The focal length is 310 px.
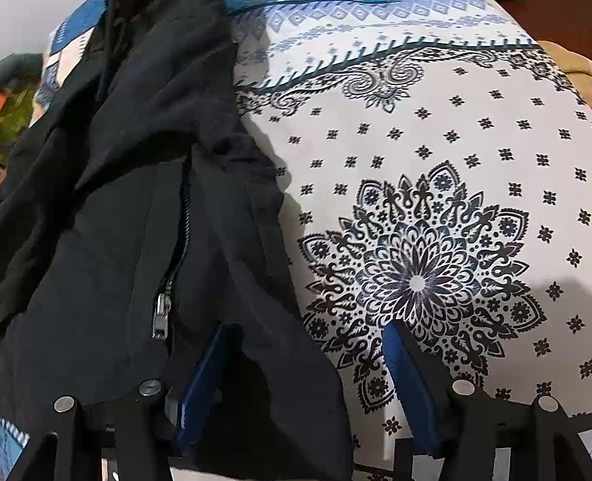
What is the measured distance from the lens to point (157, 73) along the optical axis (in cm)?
16.9

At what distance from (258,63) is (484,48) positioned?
16.0 centimetres

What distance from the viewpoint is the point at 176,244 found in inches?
5.23

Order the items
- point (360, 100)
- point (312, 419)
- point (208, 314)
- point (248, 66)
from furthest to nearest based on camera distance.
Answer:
point (248, 66) → point (360, 100) → point (208, 314) → point (312, 419)

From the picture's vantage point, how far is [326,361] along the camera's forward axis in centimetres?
10.2

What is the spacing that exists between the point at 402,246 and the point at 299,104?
0.356 ft

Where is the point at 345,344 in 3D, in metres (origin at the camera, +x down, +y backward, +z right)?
(0.042, -0.119, 0.020)

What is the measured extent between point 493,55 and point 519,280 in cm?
13.7

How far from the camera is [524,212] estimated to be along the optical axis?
10.0 cm

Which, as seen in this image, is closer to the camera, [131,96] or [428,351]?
[428,351]

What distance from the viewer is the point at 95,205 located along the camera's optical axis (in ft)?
0.55

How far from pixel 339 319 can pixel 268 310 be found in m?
0.03

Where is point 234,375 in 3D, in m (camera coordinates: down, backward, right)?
(0.051, -0.108, -0.023)

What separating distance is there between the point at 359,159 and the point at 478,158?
2.29 inches

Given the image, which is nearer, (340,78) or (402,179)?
(402,179)

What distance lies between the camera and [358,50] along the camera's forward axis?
0.17m

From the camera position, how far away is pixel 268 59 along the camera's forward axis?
202mm

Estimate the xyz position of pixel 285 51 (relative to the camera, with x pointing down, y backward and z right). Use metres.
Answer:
(-0.141, -0.198, -0.008)

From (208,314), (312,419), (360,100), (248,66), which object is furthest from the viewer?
(248,66)

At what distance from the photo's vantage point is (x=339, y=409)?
0.10 metres

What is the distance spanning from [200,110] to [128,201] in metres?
0.07

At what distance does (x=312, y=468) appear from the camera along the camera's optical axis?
0.286 feet

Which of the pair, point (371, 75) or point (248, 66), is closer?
point (371, 75)
